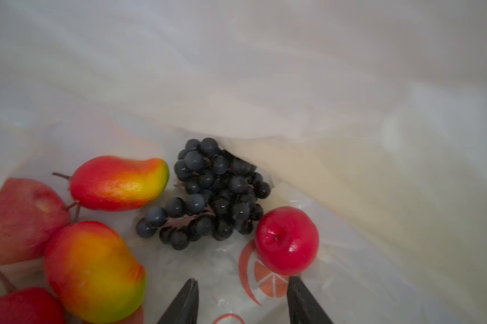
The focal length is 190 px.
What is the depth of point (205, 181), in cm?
19.4
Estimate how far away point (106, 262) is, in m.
0.14
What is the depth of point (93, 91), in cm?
27.7
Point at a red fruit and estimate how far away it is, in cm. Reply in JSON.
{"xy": [287, 233], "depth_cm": 17.2}
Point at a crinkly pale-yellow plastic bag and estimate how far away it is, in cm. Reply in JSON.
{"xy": [124, 69], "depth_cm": 31.2}
